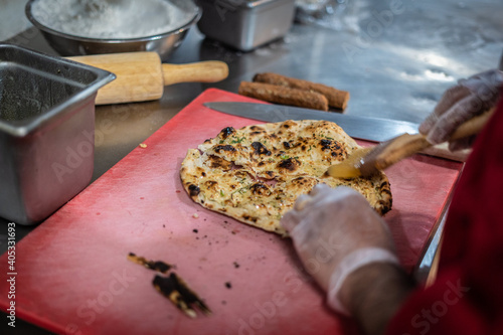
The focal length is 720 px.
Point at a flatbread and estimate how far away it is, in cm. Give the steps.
Location: (273, 170)
Edges: (180, 176), (383, 174)
Span in the image = sqrt((383 - 180)**2 + (176 - 174)**2) = 203 px
Actual span ~ 24.2 cm
Depth = focal length * actual span / span in the image = 720 * 24.2 / 203 = 85.8 cm
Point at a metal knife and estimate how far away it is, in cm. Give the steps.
Location: (342, 120)
Edges: (203, 104), (469, 150)
Span in the image = sqrt((469 - 203)**2 + (150 - 104)**2) = 270 px
Actual span ~ 36.4 cm
Depth = focal length * actual span / span in the image = 720 * 36.4 / 270 = 97.1 cm
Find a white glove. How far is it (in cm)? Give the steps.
Location: (337, 236)
Edges: (310, 193), (347, 313)
Span in the image = sqrt((347 - 310)**2 + (313 - 193)**2) = 126 px
Actual span ~ 12.4 cm
Depth = focal length * actual span / span in the image = 720 * 12.4 / 126 = 70.9 cm
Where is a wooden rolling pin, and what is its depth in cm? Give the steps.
Location: (148, 74)
Edges: (67, 58), (226, 72)
Span in the image = sqrt((226 - 67)**2 + (72 - 58)**2) = 160 px
Actual span ~ 21.6 cm
Depth = focal length * actual span / span in the image = 720 * 21.6 / 160 = 97.2 cm
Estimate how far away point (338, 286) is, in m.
0.691
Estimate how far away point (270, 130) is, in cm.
93.0
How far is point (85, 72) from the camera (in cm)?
80.3
